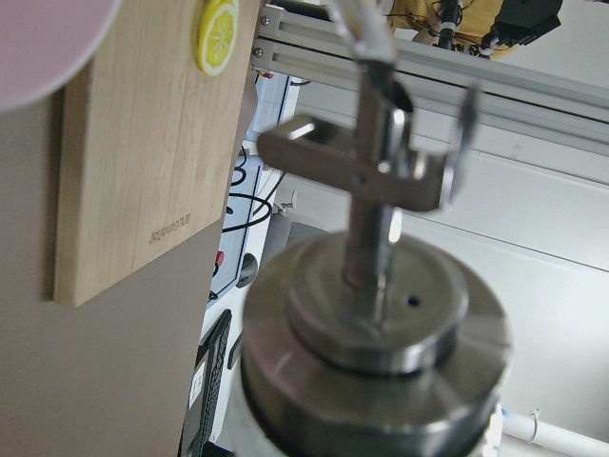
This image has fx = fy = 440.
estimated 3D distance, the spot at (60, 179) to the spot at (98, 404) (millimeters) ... 231
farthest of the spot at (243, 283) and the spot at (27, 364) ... spot at (243, 283)
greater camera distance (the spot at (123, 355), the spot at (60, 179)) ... spot at (123, 355)
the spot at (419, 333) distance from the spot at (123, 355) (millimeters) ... 356
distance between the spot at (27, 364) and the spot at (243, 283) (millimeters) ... 826
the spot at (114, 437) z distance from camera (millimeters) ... 445
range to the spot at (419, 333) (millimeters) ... 131
